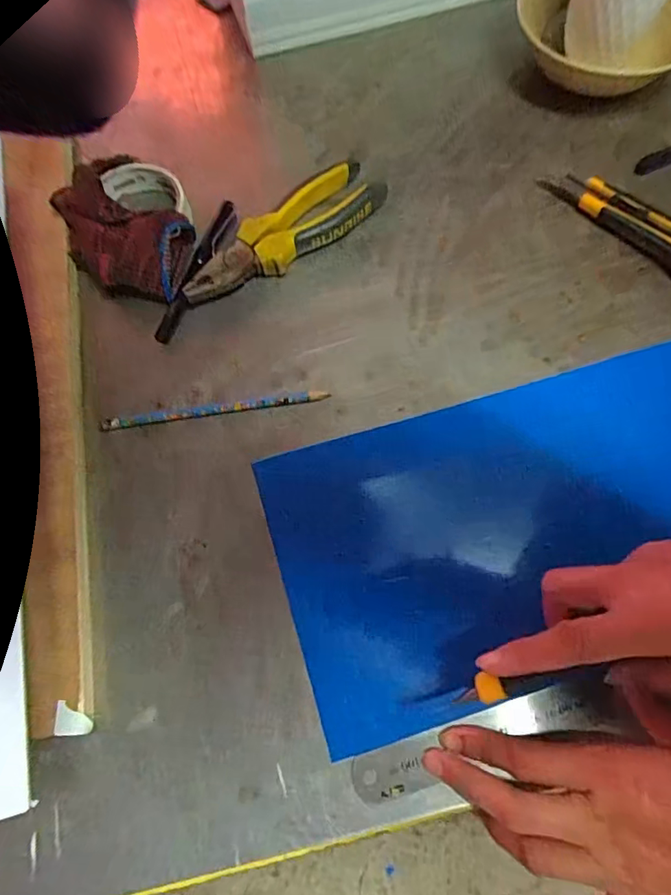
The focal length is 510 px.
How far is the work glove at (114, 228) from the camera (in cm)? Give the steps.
Edges: (121, 154), (120, 295)
Actual size across the line of sight: about 11.6 cm
Apparent size = sqrt((121 - 120)^2 + (295 - 154)^2) = 141 px
Depth = focal length * actual size / apparent size = 510 * 11.6 / 141 = 42.0 cm
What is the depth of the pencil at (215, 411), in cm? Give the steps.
Edges: (99, 426), (329, 393)
Actual size across the line of sight: about 17.5 cm
Apparent size = sqrt((329 - 99)^2 + (426 - 393)^2) = 232 px
Depth = focal length * actual size / apparent size = 510 * 17.5 / 232 = 38.5 cm
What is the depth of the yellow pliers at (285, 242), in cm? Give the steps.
Edges: (188, 305), (383, 182)
Actual size across the line of sight: about 19.2 cm
Apparent size = sqrt((383 - 188)^2 + (305 - 182)^2) = 231 px
Depth = focal length * actual size / apparent size = 510 * 19.2 / 231 = 42.4 cm
